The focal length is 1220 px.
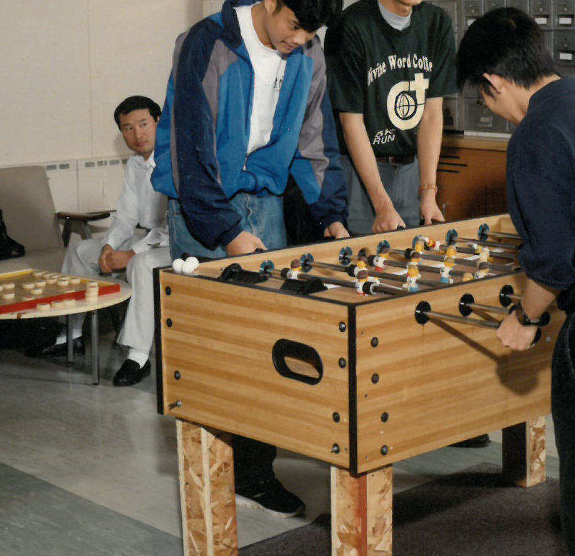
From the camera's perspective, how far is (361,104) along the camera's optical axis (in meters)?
4.45

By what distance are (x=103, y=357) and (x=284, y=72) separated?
2868mm

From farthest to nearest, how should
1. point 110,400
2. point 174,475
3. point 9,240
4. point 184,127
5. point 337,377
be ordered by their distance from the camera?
1. point 9,240
2. point 110,400
3. point 174,475
4. point 184,127
5. point 337,377

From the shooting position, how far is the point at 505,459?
171 inches

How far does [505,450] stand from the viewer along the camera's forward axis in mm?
4315

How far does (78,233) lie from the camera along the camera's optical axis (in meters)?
7.26

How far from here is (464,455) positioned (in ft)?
15.4

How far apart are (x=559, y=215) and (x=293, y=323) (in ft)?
2.37

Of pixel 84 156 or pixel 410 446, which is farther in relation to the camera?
pixel 84 156

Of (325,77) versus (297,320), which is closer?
(297,320)

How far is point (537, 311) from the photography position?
2747mm

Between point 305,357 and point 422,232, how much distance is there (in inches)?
40.9

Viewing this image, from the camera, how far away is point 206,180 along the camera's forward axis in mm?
3612

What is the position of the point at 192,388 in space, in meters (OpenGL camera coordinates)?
(-0.25, -0.29, -3.28)

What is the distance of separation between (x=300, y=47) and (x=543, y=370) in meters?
1.26

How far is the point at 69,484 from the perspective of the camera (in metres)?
4.48

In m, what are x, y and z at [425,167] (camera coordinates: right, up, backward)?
(0.54, 0.43, -4.70)

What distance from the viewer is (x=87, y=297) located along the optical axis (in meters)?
5.65

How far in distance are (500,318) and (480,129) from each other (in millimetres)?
3738

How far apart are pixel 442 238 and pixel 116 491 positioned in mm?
1503

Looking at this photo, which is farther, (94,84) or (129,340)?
(94,84)

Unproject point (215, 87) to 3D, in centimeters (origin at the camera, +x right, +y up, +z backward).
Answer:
(-22, 57, -364)

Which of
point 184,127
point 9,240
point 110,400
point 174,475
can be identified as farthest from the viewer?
point 9,240
